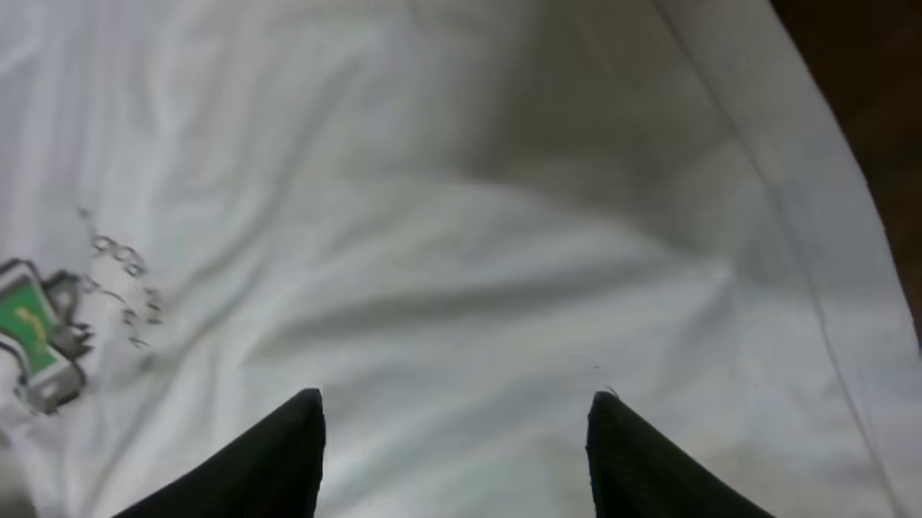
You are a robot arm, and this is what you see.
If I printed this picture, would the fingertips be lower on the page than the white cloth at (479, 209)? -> Yes.
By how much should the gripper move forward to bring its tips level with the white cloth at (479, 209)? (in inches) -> 3.3 inches.
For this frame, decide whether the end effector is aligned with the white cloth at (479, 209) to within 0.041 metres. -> Yes.
